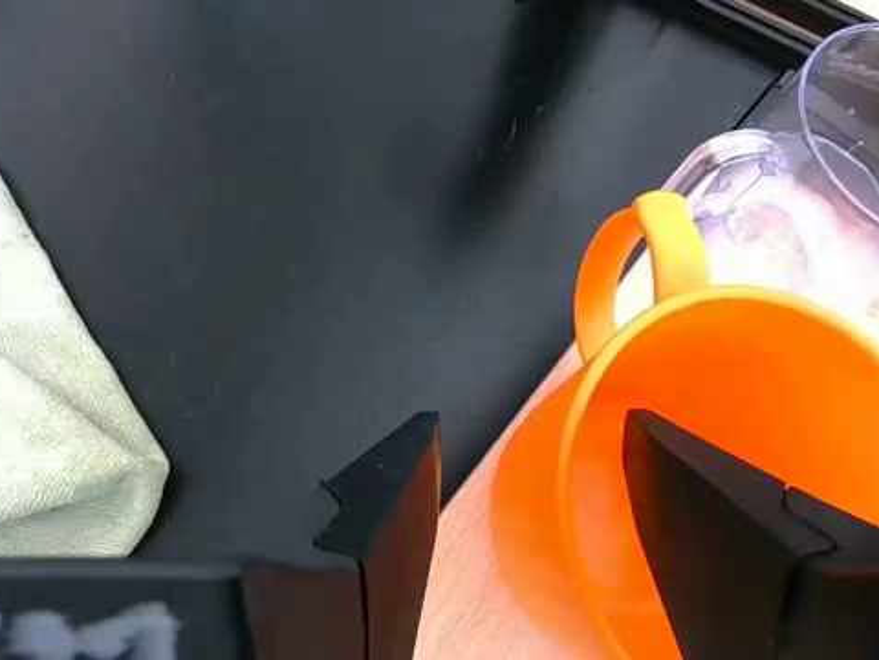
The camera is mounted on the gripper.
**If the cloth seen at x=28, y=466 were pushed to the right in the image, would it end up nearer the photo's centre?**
yes

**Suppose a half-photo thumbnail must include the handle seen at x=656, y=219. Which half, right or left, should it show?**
right

